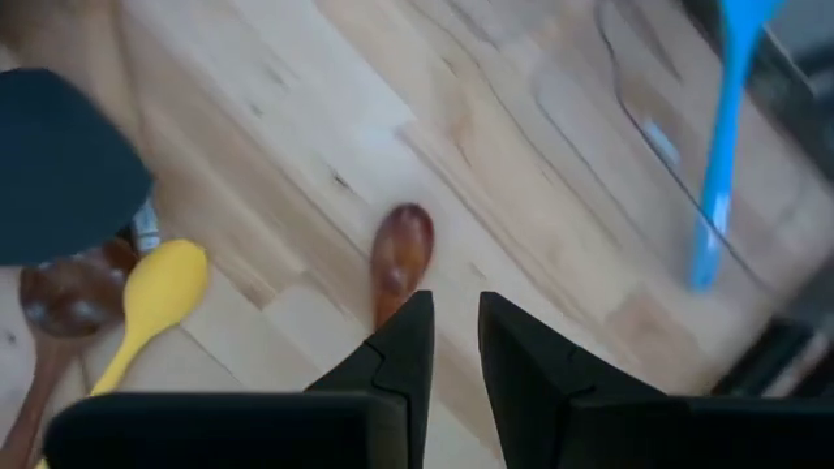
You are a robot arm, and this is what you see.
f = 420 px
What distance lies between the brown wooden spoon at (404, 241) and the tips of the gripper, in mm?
~178 mm
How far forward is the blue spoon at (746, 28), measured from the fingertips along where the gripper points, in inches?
~7.7 in
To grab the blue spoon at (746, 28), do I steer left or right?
right
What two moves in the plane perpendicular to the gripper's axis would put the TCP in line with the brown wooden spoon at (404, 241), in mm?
left by 20 mm, down by 48 mm
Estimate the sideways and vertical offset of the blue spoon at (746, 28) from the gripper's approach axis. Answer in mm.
right by 193 mm, up by 85 mm
